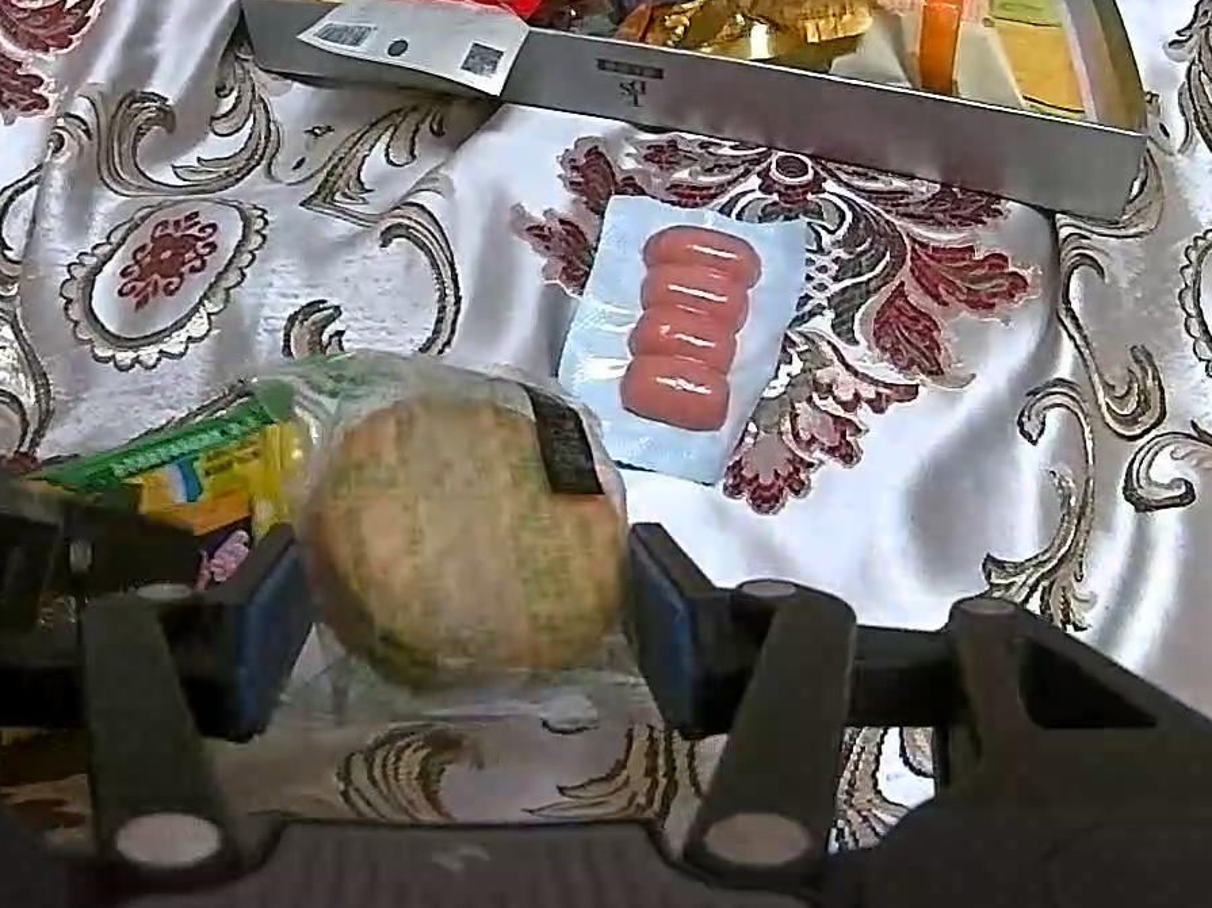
Q: Tracing a straight line with your finger from the sausage pack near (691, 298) toward the round cake, do you move left or right? Return JSON.
A: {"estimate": "left"}
Q: Which sideways nudge to the round cake is the risky one with the sausage pack nearby, right or left from the camera's view? Return JSON.
A: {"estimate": "right"}
Q: Suppose a drawer is sized exactly for the round cake. Could the sausage pack go in it? Return JSON.
A: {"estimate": "no"}
Q: If the photo were read like a map with north at the top, which of the round cake or the sausage pack would be further north? Return JSON.
A: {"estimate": "the sausage pack"}
Q: If claim one is that the round cake is narrower than the sausage pack and claim two is that the round cake is wider than the sausage pack, which is mistaken, claim one or claim two? Return JSON.
A: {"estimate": "claim two"}
Q: With focus locked on the sausage pack, does the round cake sit in front of the focus or behind the focus? Return JSON.
A: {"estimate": "in front of the focus"}
